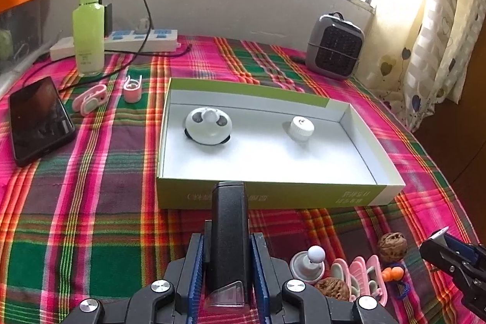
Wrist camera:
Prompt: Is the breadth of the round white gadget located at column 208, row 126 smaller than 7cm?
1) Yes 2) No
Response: 1

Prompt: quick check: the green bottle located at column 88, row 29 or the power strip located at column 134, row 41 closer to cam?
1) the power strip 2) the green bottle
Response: 2

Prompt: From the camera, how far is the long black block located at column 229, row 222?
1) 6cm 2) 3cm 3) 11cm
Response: 3

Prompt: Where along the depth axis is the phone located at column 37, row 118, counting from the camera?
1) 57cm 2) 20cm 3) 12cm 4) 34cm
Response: 2

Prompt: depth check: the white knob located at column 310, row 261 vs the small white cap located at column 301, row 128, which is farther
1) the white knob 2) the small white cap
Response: 2

